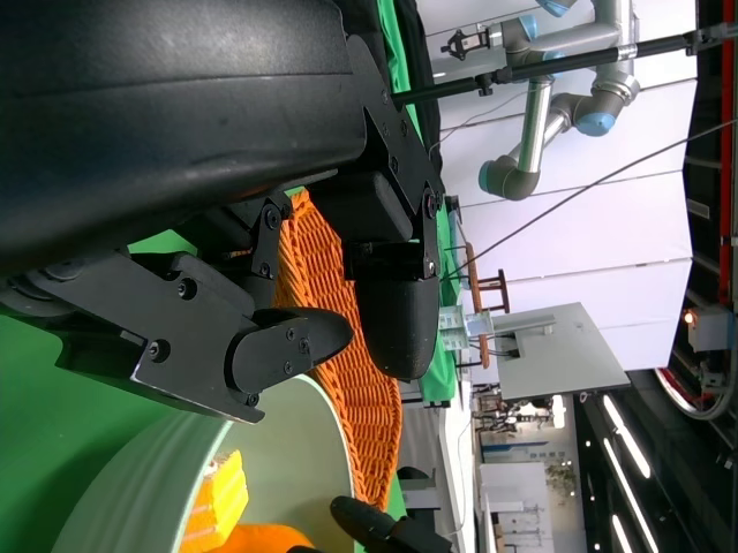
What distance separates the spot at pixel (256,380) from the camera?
around 0.1 meters

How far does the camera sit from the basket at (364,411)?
around 0.5 meters

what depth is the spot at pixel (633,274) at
around 2.0 meters

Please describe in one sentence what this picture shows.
A black robotic gripper is seen close up above a green surface holding a pale green bowl and an orange woven basket, with a robot arm and a workspace with white panels in the background.

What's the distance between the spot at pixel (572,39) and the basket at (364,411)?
around 1.5 meters

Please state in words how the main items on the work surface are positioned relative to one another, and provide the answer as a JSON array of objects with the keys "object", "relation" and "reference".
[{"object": "yellow block-like item", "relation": "in", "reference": "pale green bowl"}, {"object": "pale green bowl", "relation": "next to", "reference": "orange woven basket"}, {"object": "pale green bowl", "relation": "on", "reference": "green surface"}]

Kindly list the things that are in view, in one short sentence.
In view are a black gripper, a pale green bowl, a yellow block-like item, an orange item, an orange woven basket, a green surface, a robot arm, white panels and ceiling lights.

